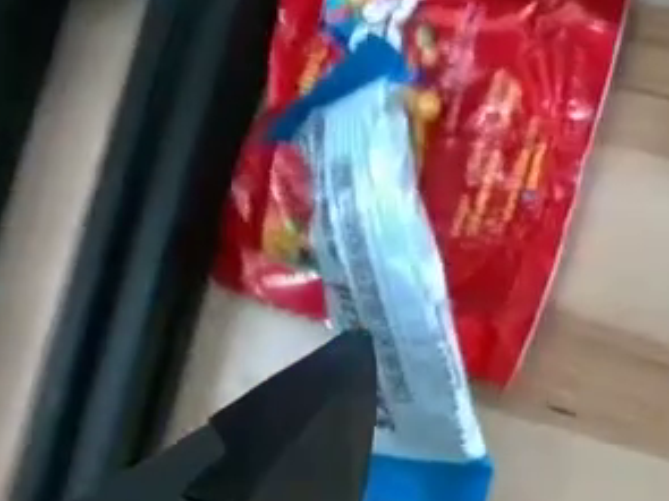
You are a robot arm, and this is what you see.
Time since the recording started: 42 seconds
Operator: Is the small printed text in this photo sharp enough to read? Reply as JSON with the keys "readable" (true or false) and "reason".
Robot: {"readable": false, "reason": "the image is blurry, so the small print is smeared"}
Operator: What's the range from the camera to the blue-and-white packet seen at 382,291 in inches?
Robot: About 5.3 inches
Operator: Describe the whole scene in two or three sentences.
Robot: A shiny red packet with colourful printing lies on a pale wooden surface, with a narrow white wrapper with blue ends in front of it. A dark gripper part reaches in from the bottom, and a long black bar runs along the left side. The picture is rather blurry.
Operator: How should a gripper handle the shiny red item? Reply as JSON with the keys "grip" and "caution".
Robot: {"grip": "pinch it gently by an edge", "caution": "avoid squeezing hard, as the thin packaging could crease or tear"}
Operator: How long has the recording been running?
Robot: The recording has been running for 42 seconds.
